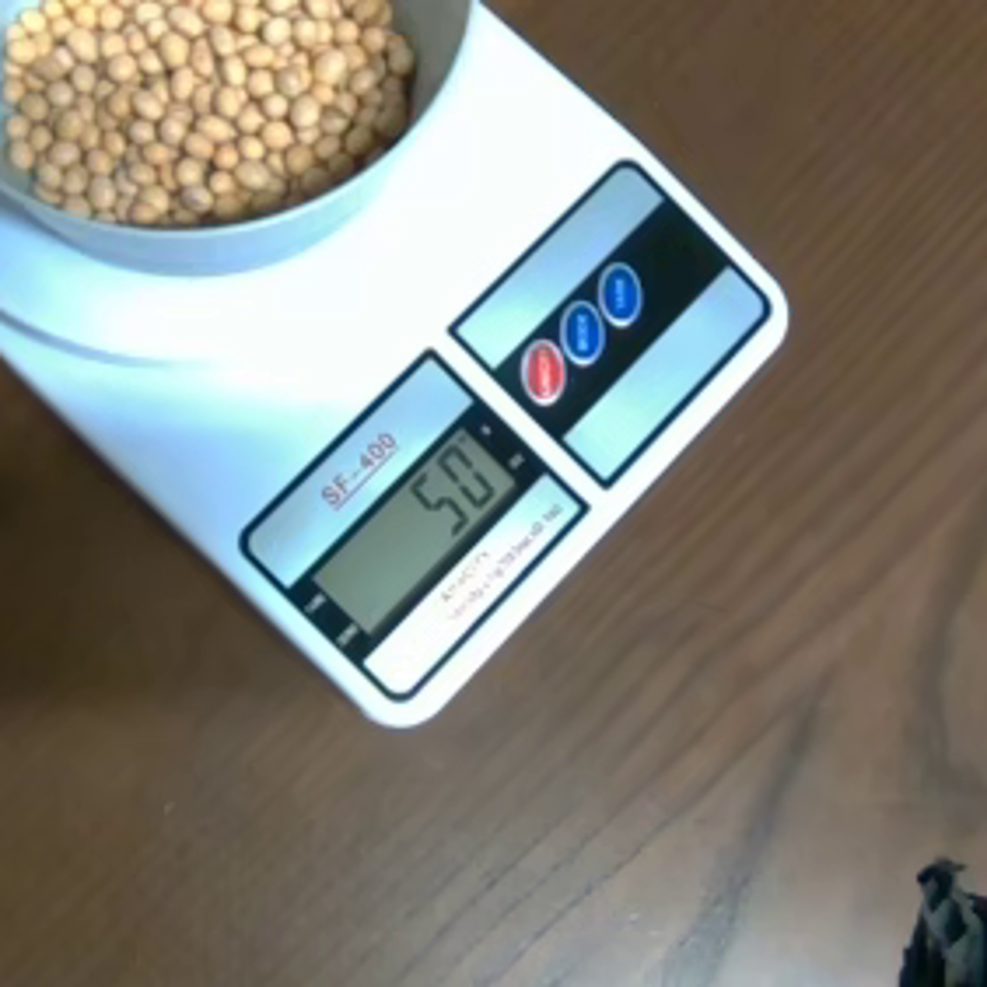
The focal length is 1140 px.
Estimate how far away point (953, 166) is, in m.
0.318
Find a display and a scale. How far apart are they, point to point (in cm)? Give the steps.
Display: at (456, 488), depth ≈ 27.2 cm
Scale: at (397, 411), depth ≈ 27.2 cm
Gap in the image plane ≈ 2.3 cm
Depth gap = 27.2 - 27.2 = 0.0 cm
Straight-line distance = √(gap in the image plane² + depth gap²) = √(2.3² + 0.0²) = 2.3 cm
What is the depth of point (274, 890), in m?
0.270
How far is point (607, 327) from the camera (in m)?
0.282
